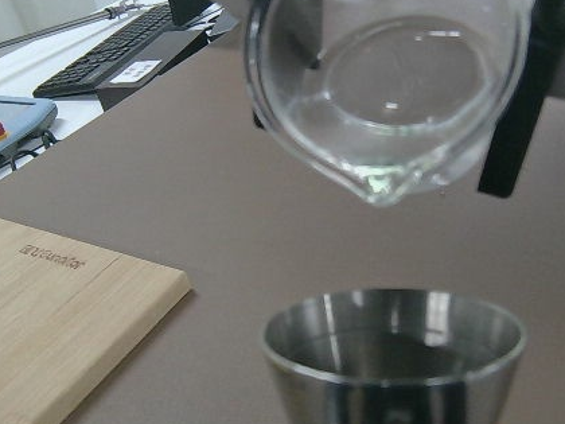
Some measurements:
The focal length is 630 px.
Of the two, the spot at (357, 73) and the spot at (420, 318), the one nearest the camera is the spot at (420, 318).
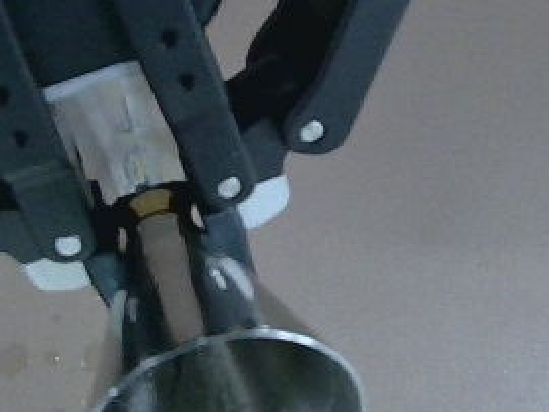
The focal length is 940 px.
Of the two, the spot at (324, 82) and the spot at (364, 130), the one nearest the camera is the spot at (324, 82).
